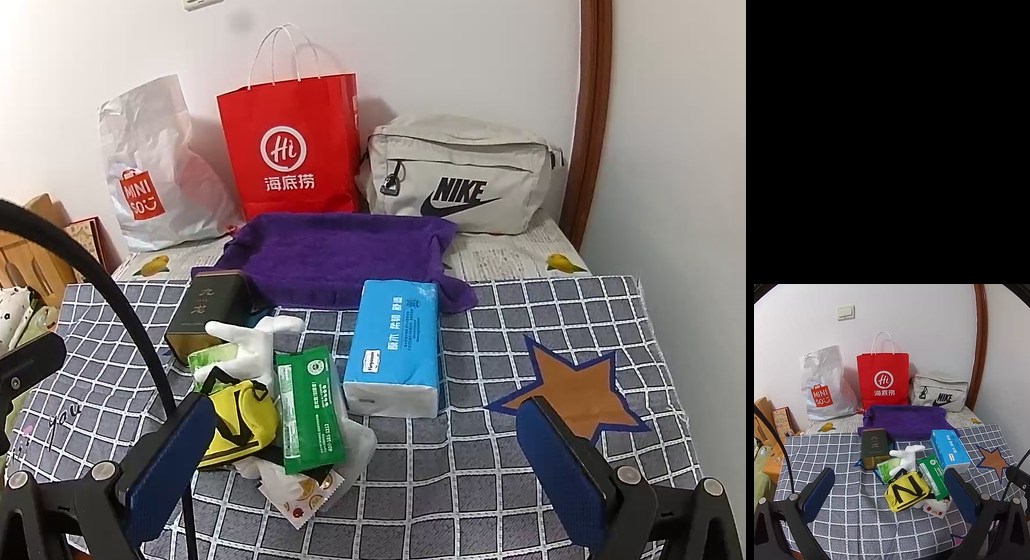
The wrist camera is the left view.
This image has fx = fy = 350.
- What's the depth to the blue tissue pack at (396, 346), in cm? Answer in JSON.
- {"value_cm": 34}
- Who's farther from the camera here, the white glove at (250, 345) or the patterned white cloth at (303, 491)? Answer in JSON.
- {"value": "white glove"}
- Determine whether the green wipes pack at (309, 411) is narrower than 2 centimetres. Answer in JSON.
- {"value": false}
